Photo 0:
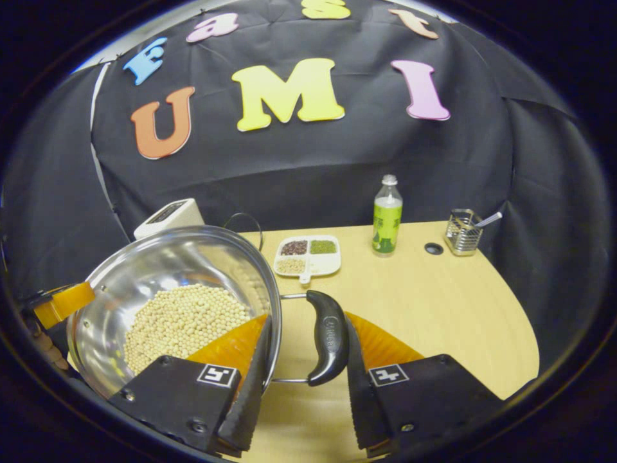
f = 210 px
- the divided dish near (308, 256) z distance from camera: 0.506 m.
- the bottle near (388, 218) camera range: 0.431 m.
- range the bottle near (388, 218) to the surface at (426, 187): 0.393 m.
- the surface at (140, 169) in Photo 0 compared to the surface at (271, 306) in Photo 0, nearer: The surface at (271, 306) in Photo 0.
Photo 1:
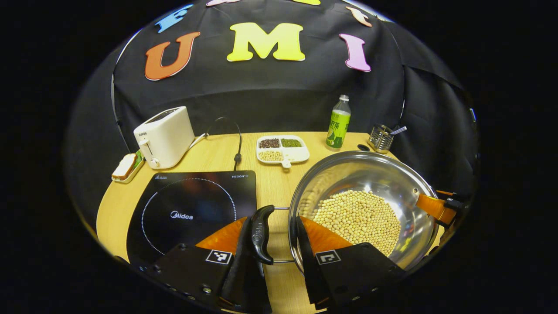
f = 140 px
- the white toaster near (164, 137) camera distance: 0.283 m.
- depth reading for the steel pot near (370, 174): 0.238 m.
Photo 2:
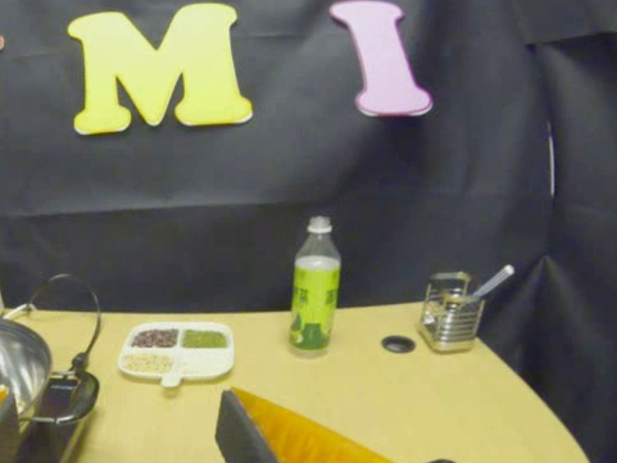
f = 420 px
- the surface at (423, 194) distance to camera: 0.903 m.
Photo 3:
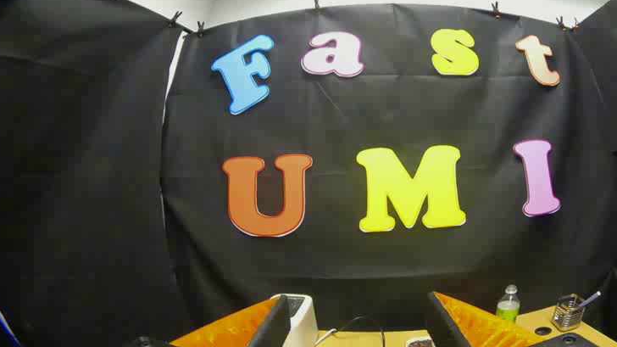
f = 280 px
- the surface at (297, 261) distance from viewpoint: 0.833 m.
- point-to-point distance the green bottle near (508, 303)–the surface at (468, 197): 0.412 m.
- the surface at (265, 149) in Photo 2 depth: 0.815 m.
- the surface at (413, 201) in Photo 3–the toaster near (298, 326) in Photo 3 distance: 0.529 m.
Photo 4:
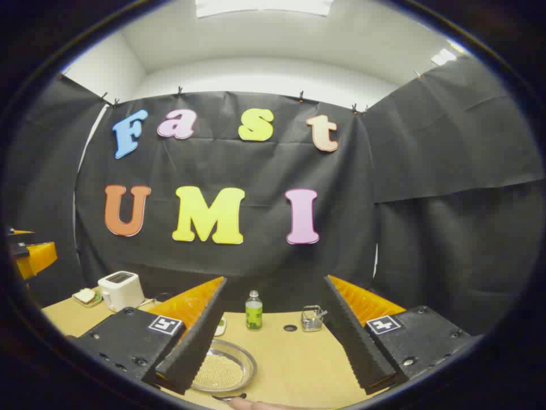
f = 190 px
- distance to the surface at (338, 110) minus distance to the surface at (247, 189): 0.168 m.
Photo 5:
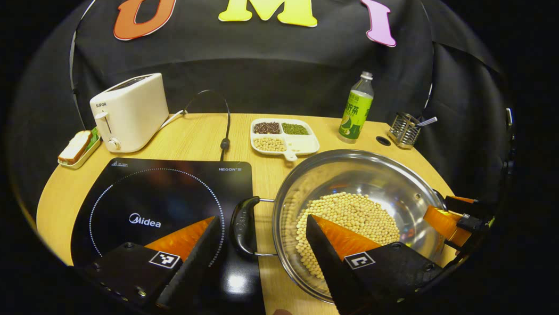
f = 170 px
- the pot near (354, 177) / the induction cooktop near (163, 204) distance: 0.281 m.
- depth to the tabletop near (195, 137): 0.374 m.
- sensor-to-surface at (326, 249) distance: 0.098 m.
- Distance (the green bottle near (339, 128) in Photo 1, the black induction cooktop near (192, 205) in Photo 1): 0.428 m.
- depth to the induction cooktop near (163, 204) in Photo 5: 0.167 m.
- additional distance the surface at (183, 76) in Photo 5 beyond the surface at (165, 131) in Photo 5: 0.073 m.
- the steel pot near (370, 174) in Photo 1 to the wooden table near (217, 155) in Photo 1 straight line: 0.424 m.
